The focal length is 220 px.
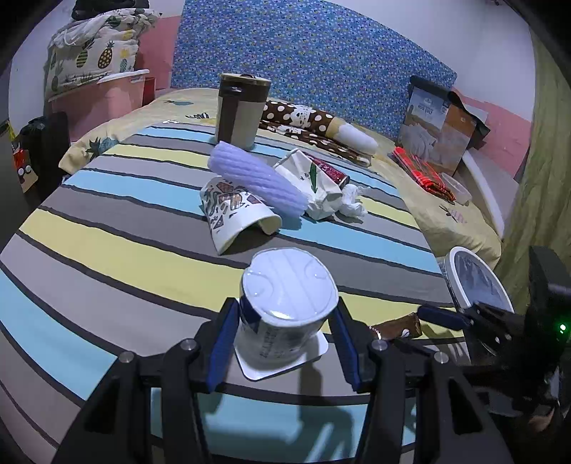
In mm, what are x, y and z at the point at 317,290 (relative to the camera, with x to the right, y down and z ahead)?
(17, 21, 102)

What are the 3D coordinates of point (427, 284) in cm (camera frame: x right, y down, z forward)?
(18.6, 5.0, 23.7)

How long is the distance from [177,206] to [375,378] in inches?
9.20

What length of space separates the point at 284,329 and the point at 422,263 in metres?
0.26

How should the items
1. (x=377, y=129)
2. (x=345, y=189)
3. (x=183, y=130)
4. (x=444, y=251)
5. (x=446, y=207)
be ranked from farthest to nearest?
(x=377, y=129), (x=446, y=207), (x=444, y=251), (x=183, y=130), (x=345, y=189)

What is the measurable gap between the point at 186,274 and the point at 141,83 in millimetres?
1222

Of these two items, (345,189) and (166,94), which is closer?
(345,189)

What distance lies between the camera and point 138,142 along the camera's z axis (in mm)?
310

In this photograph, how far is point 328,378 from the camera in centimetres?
13.5

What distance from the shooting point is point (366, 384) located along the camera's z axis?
0.205 ft

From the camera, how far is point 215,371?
7.2 cm

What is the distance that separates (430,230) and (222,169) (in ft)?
2.29

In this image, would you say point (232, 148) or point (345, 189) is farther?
point (345, 189)

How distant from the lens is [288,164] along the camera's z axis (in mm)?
260

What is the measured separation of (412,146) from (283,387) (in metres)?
1.50

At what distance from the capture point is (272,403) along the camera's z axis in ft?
0.38

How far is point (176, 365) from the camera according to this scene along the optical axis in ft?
0.21

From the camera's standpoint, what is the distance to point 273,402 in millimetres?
115

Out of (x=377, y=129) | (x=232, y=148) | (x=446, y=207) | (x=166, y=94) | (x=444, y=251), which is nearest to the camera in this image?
(x=232, y=148)

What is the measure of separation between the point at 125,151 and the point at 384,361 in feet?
1.39

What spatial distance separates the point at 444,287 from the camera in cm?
24.4

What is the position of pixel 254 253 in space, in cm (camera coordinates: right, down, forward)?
(-2.6, 0.7, 20.3)
